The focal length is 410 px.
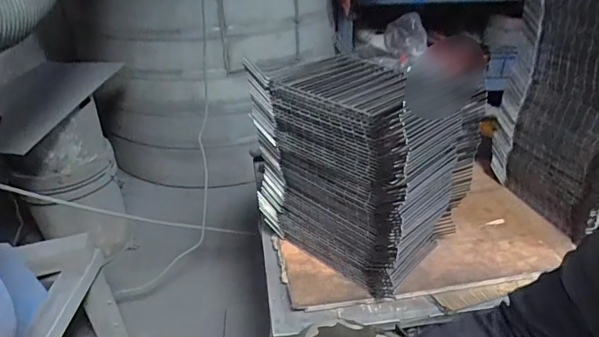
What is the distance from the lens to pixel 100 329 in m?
1.044

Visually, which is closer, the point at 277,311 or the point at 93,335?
the point at 277,311

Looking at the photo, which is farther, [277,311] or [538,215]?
[538,215]

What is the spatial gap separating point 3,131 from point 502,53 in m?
2.602

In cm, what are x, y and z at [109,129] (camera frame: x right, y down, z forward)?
(-76.4, -15.9, 166.0)

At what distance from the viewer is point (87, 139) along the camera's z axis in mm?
1216

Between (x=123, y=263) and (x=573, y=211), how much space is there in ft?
4.482

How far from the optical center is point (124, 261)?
147.0 centimetres

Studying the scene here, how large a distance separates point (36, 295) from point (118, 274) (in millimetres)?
676

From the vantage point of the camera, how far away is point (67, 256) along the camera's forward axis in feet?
2.997

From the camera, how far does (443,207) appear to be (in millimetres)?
730

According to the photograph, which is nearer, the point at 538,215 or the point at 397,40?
the point at 538,215

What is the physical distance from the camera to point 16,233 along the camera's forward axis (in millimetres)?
1297

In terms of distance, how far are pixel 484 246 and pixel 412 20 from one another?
81.58 inches

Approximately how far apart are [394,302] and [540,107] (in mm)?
520

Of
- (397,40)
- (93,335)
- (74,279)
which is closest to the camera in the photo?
(74,279)

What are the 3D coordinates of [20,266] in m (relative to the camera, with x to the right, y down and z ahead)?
(-0.554, 0.195, 0.818)

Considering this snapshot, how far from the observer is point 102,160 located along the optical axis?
1.269 m

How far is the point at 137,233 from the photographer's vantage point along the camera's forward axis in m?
1.406

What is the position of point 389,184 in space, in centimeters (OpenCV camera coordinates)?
(11.9, 2.1, 54.5)

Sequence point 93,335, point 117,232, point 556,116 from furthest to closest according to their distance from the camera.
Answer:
point 117,232 → point 93,335 → point 556,116

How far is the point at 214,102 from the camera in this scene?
1.489m

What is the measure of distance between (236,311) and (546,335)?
97.1 centimetres
